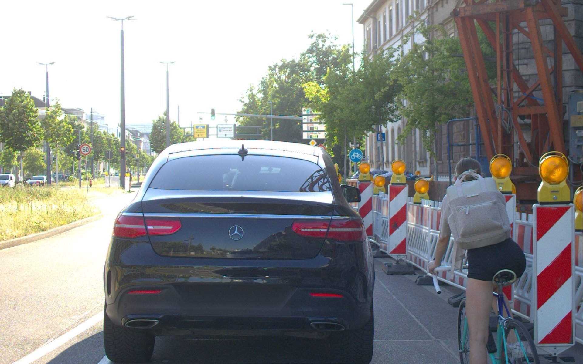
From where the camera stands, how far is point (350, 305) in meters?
7.08

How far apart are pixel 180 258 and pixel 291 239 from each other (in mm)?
768

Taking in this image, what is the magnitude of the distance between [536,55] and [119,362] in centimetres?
1169

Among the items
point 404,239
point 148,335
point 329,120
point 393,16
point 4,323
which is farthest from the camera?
point 393,16

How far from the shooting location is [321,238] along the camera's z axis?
7.07m

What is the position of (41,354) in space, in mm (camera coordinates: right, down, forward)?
(-1990, 1407, 8339)

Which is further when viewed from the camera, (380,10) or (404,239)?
(380,10)

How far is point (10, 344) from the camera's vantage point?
8.86m

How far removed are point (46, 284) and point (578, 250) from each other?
7.81 m

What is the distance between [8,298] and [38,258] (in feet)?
17.3

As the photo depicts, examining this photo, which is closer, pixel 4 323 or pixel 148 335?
pixel 148 335

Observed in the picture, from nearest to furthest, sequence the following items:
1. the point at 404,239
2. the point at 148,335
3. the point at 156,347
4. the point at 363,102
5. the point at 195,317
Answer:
the point at 195,317 < the point at 148,335 < the point at 156,347 < the point at 404,239 < the point at 363,102

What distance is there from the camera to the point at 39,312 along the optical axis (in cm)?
1070

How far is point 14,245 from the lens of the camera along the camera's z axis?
1887 centimetres

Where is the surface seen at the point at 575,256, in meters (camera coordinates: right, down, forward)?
(2.04, 0.55, 7.43)

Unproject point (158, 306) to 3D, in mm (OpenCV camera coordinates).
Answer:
(-891, 864, 7066)

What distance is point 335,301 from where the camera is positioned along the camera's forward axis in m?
7.04

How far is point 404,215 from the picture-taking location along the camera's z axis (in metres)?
15.3

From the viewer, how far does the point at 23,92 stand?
1982 inches

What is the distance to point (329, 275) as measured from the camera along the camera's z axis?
23.1ft

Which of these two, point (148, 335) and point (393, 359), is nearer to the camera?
point (148, 335)

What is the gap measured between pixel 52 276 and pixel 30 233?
7000mm

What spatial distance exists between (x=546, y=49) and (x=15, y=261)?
8610 mm
